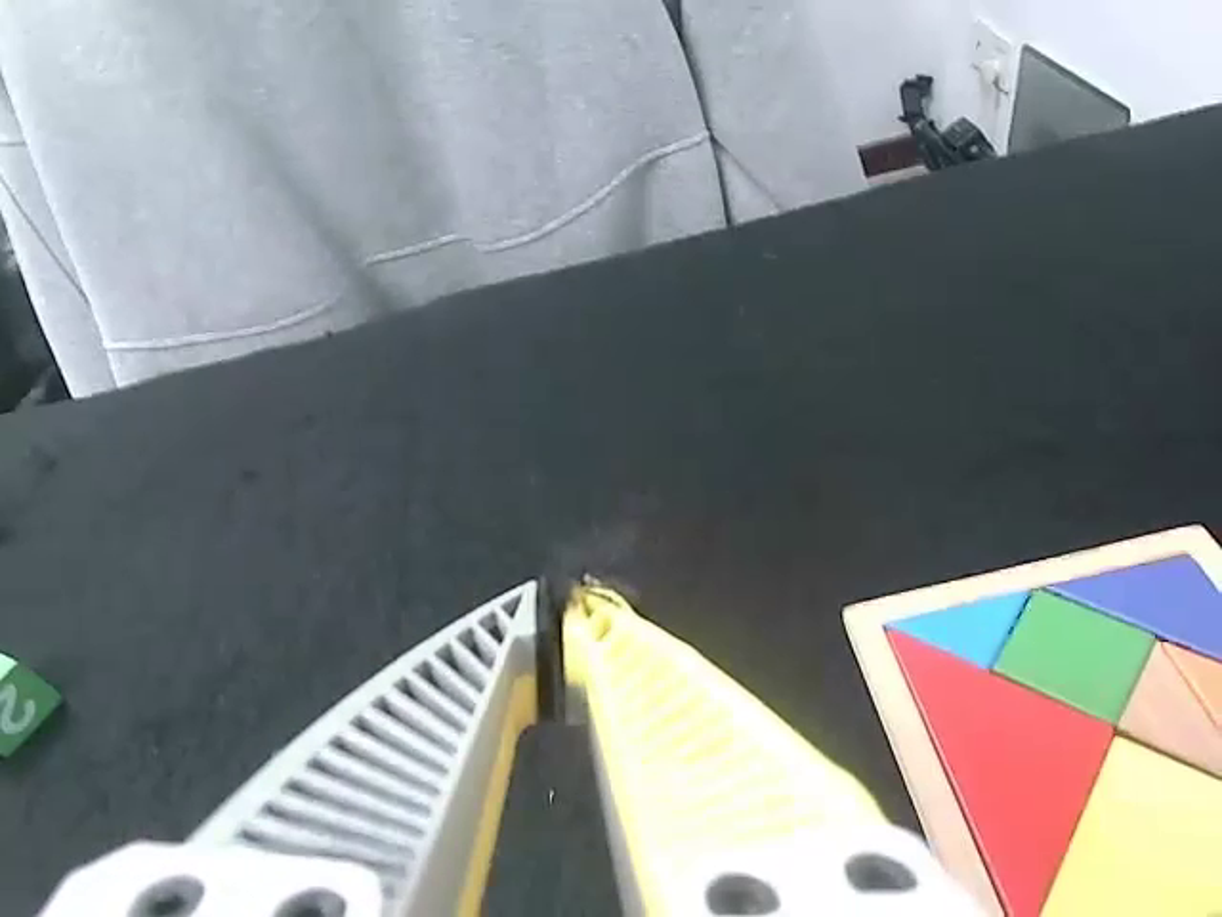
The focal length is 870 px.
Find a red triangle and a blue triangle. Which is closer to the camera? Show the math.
Red triangle: at (1020, 753), depth: about 25.3 cm
Blue triangle: at (969, 631), depth: about 28.3 cm
Depths: 25.3 < 28.3
Answer: red triangle
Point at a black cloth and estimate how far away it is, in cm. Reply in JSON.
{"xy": [770, 425], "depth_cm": 37.0}
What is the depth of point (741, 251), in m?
0.463
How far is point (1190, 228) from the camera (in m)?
0.390
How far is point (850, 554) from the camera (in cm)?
31.7
